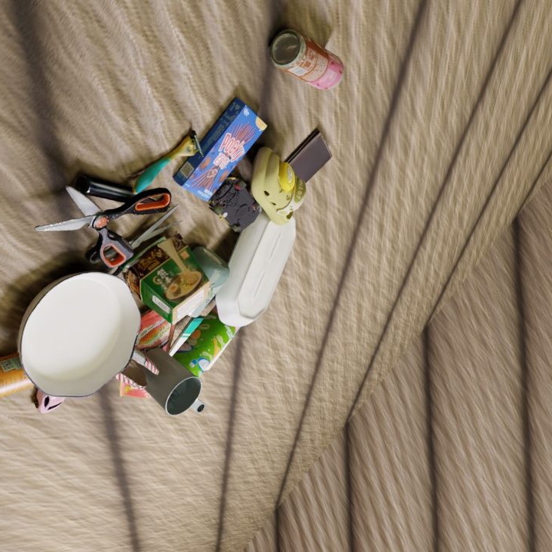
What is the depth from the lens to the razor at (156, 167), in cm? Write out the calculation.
Edge pixels: (132, 190), (198, 138)
Physical size parallel to the image plane ~ 12.1 cm
Size in pixels = sqrt((198 - 132)**2 + (190 - 138)**2) = 84 px
Focal length ~ 700 px
Distance = focal length * physical size / size in pixels = 700 * 12.1 / 84 = 100.8 cm
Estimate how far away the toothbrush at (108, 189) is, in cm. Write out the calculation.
Edge pixels: (74, 181), (133, 197)
Physical size parallel to the image plane ~ 8.9 cm
Size in pixels = sqrt((133 - 74)**2 + (197 - 181)**2) = 61 px
Distance = focal length * physical size / size in pixels = 700 * 8.9 / 61 = 102.1 cm
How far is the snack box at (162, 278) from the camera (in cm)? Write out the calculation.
Edge pixels: (148, 246), (189, 314)
Physical size parallel to the image plane ~ 13.1 cm
Size in pixels = sqrt((189 - 148)**2 + (314 - 246)**2) = 79 px
Distance = focal length * physical size / size in pixels = 700 * 13.1 / 79 = 116.1 cm
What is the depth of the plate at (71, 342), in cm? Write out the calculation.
Edge pixels: (81, 272), (81, 397)
Physical size parallel to the image plane ~ 19.1 cm
Size in pixels = 397 - 272 = 125 px
Distance = focal length * physical size / size in pixels = 700 * 19.1 / 125 = 107.0 cm
